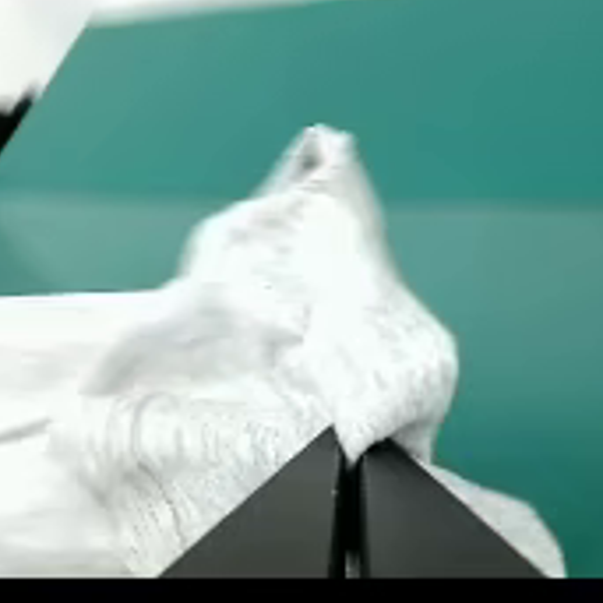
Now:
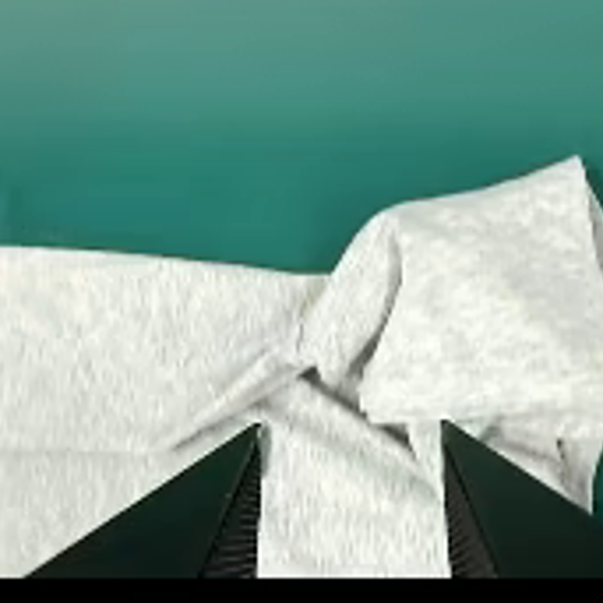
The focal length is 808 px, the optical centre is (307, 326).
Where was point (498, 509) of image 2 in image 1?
on the gripper
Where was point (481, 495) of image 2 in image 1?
on the gripper
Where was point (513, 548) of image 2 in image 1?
on the gripper
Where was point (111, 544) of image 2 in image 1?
on the gripper
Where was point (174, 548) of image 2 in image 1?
on the gripper
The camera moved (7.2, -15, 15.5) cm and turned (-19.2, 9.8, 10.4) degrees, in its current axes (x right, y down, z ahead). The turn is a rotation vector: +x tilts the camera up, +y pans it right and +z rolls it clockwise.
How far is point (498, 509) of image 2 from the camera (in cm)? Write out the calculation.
In image 1: it moves with the camera, so can't triangulate
Depth ~ 13.7 cm
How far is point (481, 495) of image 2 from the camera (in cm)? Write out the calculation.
In image 1: it moves with the camera, so can't triangulate
Depth ~ 14.5 cm
